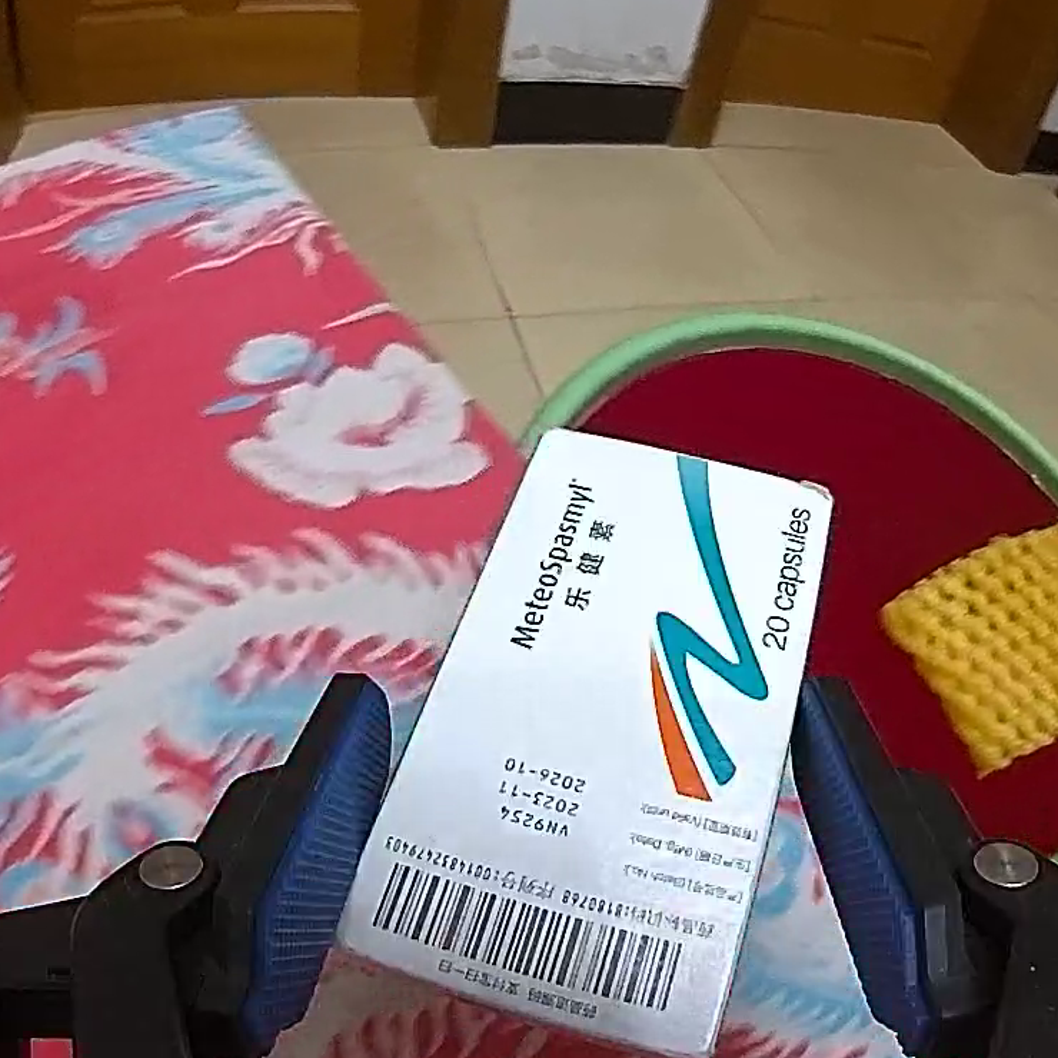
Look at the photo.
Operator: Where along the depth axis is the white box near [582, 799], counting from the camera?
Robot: 10.1 centimeters.
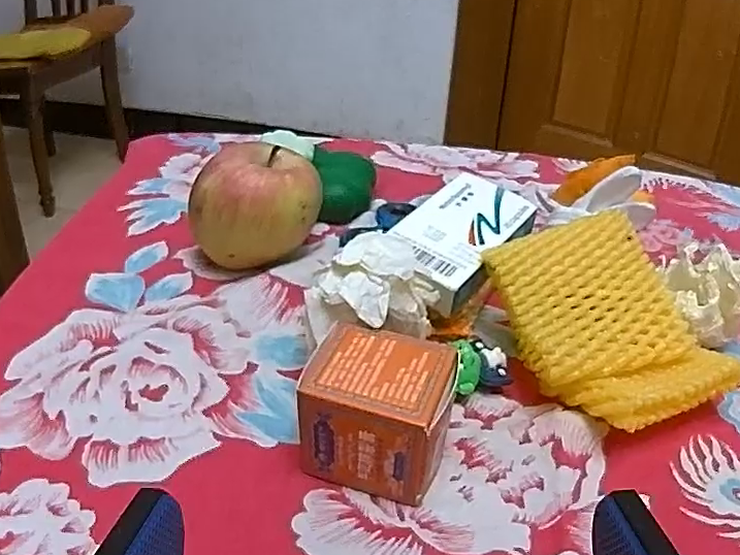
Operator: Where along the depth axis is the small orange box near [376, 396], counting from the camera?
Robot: 21.6 centimeters.
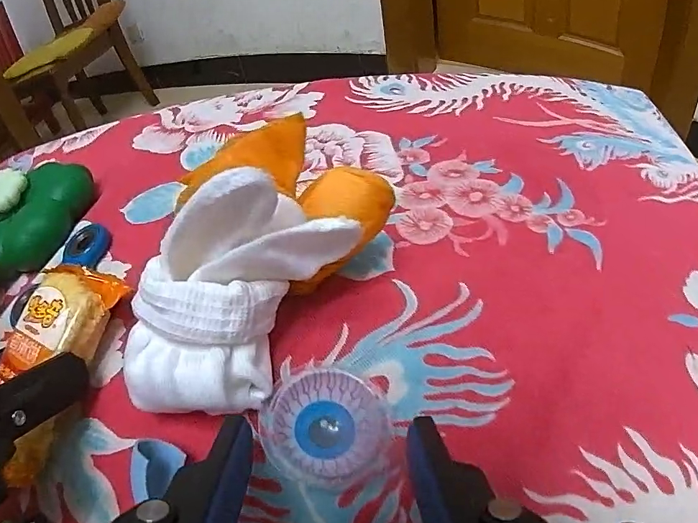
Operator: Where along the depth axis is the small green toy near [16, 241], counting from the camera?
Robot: 20.2 centimeters.
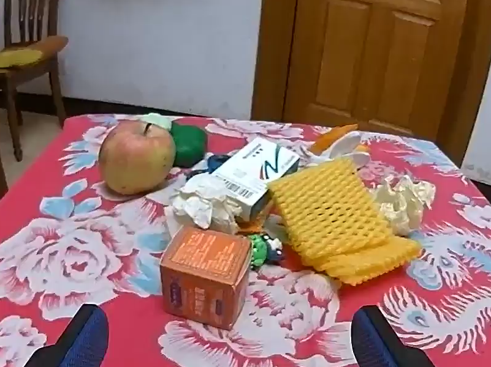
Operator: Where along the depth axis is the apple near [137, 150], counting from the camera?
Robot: 32.9 centimeters.
